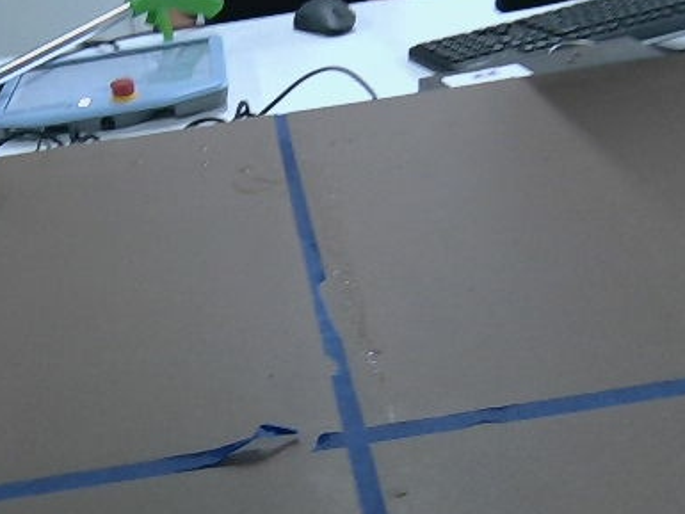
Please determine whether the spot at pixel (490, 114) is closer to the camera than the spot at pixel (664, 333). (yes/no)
no
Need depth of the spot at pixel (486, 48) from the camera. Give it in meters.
1.06 m
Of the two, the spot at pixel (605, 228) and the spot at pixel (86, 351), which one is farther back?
the spot at pixel (605, 228)
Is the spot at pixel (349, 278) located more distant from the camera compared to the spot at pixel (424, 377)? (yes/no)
yes
